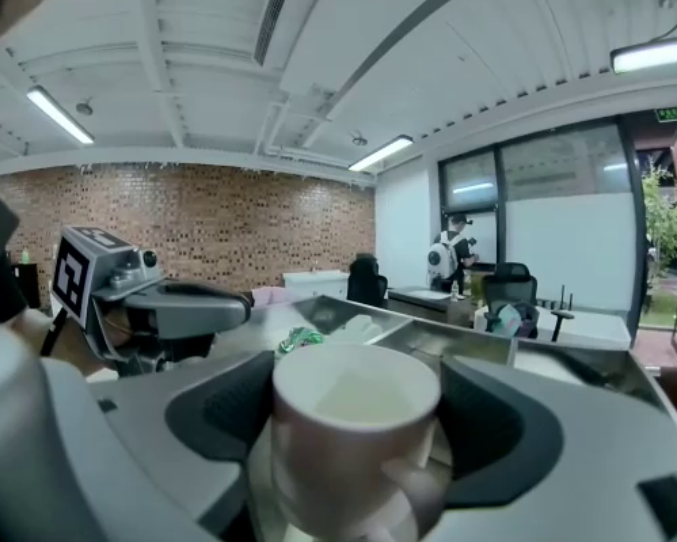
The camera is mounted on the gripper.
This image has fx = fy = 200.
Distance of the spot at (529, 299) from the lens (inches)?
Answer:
53.4
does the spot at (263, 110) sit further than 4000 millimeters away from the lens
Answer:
No
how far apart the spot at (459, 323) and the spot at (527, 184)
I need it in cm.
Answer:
202.2
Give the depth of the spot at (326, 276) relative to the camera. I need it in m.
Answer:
3.438
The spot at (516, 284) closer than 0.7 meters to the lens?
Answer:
No
